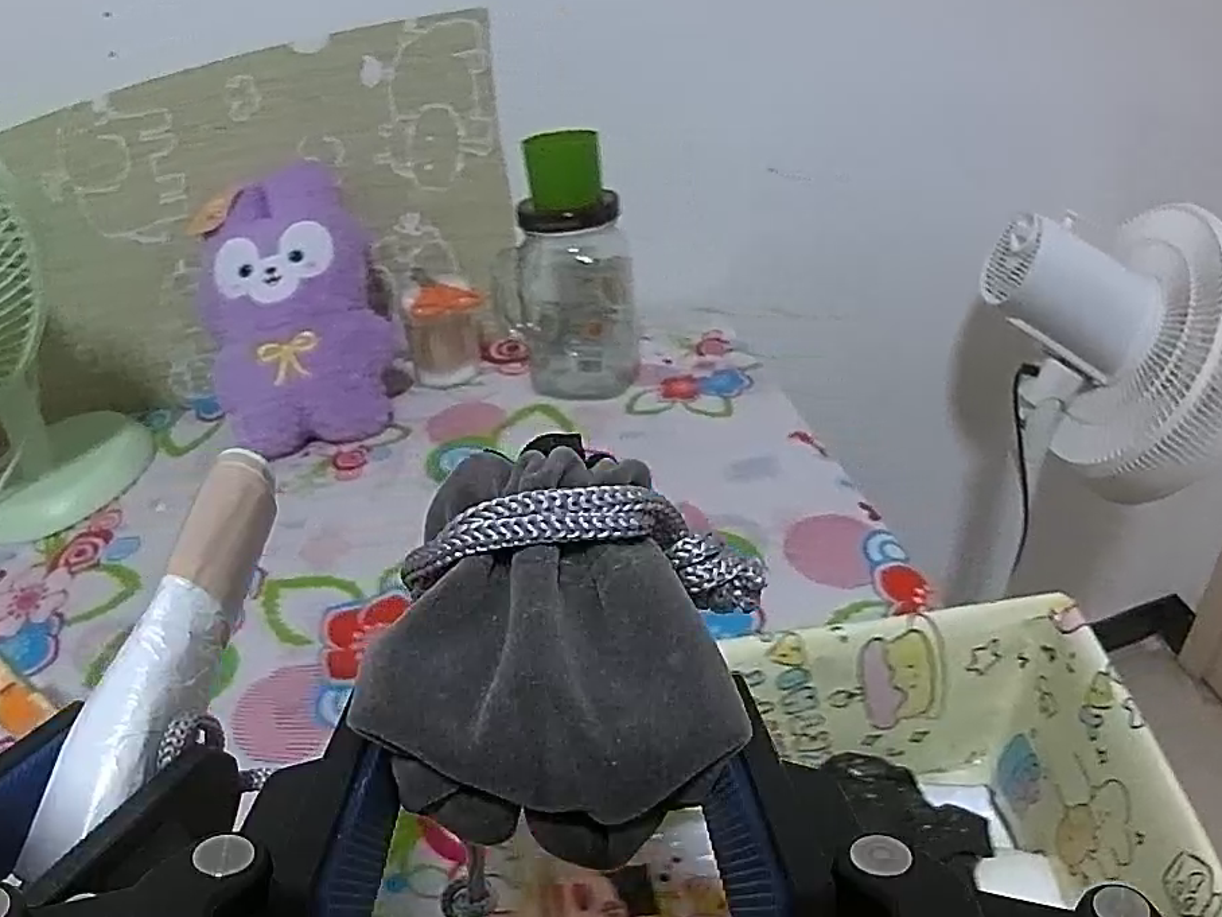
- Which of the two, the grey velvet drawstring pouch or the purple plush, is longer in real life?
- The purple plush
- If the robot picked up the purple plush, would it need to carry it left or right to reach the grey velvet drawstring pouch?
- Right
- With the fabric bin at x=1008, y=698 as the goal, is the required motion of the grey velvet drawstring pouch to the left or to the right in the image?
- Right
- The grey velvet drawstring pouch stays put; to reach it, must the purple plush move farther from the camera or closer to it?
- Closer
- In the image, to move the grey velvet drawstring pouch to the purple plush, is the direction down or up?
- Up
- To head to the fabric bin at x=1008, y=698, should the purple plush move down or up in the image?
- Down
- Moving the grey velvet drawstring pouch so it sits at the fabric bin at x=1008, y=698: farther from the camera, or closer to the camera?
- Farther
